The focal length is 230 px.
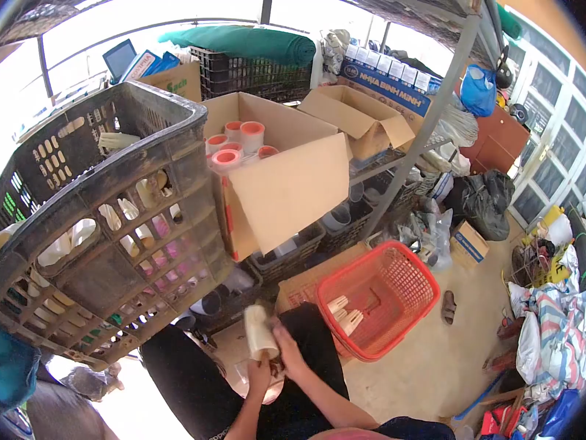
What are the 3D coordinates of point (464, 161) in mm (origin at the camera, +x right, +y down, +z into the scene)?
(1511, -516, 1527)

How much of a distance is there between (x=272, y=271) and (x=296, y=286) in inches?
5.16

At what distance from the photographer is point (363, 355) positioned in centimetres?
54.0

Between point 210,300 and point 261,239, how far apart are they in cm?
56.8

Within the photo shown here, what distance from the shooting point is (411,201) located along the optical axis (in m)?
1.527

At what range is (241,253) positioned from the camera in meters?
0.383

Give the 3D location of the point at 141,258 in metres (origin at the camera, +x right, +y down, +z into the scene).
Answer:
(-0.161, 0.041, 0.200)

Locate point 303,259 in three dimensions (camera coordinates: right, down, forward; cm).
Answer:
(5.0, 19.0, 107.3)

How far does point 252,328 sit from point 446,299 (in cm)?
135.0

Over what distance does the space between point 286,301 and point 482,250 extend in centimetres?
153.3

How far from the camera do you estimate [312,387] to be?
0.422m

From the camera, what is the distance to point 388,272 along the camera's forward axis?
0.926 metres

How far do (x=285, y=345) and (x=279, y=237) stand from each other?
1.067 ft

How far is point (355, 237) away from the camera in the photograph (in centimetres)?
131.4

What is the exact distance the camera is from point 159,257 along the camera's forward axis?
0.237 metres

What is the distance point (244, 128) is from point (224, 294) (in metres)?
0.600

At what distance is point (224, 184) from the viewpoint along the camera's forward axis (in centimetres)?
26.5

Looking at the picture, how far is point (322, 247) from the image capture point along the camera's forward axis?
1.125 metres
